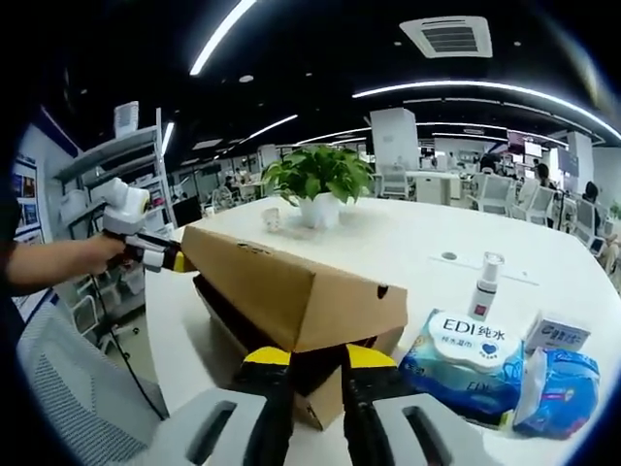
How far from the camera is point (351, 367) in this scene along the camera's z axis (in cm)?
8.2

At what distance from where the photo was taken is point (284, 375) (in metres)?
0.07

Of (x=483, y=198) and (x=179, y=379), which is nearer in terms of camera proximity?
(x=179, y=379)

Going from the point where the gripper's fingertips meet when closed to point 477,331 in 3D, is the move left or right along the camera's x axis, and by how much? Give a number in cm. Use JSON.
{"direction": "right", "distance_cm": 14.8}

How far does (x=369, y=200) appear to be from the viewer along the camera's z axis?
112.6 cm

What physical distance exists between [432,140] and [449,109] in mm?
1270

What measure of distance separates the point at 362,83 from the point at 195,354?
4.55 m

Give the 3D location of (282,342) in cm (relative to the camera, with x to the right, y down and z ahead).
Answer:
(-1.7, 4.2, 8.5)

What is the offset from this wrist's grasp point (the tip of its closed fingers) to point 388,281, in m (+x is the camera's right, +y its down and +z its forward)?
(0.121, 0.006, 0.253)

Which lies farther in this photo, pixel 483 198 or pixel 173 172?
pixel 173 172

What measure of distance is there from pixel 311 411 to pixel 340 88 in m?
4.69

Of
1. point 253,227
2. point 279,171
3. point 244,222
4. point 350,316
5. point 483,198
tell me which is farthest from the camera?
point 483,198

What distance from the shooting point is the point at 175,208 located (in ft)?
6.82

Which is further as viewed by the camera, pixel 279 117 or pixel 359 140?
pixel 359 140

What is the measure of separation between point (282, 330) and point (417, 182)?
3.25m

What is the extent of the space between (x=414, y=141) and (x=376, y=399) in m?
5.92

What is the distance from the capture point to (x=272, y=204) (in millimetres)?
1420

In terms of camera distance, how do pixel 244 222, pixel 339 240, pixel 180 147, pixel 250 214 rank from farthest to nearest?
pixel 180 147
pixel 250 214
pixel 244 222
pixel 339 240

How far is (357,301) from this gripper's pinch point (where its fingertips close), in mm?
35

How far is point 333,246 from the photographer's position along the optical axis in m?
0.57

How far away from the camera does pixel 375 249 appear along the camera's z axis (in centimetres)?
51.6

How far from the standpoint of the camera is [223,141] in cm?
504.3

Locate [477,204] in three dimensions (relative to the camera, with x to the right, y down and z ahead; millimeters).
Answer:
(1851, -532, 1851)

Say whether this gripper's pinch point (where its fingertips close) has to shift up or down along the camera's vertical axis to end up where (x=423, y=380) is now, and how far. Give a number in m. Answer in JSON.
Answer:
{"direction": "down", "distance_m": 0.072}

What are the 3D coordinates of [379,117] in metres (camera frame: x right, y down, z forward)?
(1.644, -3.645, 4.660)

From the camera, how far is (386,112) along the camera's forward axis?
447.8cm

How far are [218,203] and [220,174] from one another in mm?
1322
